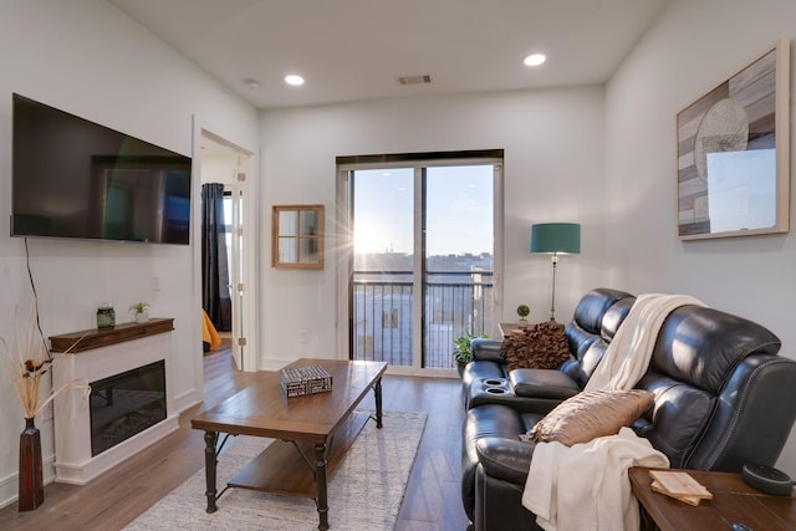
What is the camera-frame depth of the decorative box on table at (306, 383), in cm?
221.1
